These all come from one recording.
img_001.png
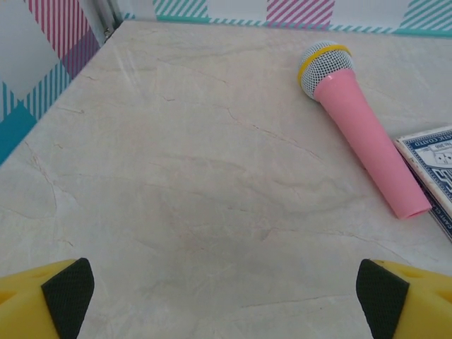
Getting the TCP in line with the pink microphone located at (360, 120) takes 4 inches right and 0 inches up.
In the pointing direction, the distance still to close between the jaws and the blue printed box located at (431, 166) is 5 inches.
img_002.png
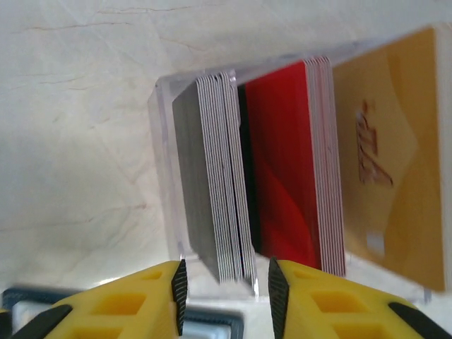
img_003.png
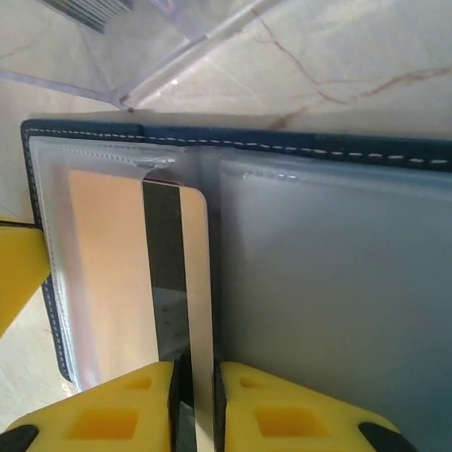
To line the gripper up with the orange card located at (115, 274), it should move 1 inch left and 0 inches up.
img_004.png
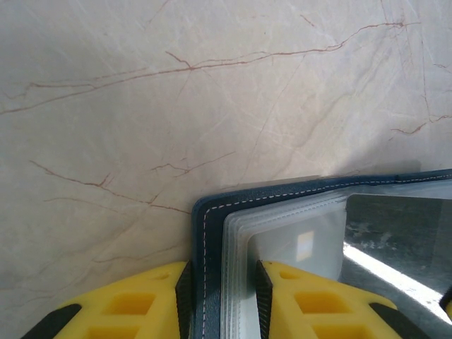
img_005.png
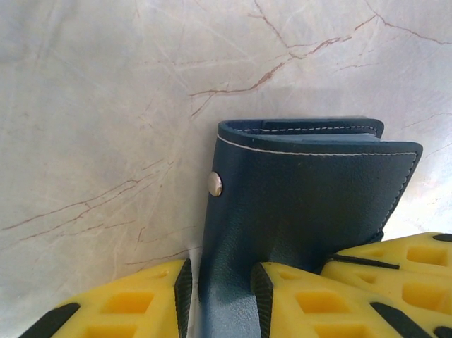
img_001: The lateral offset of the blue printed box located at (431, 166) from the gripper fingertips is 6 inches right.
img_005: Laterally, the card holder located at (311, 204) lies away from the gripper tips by 1 inch right.
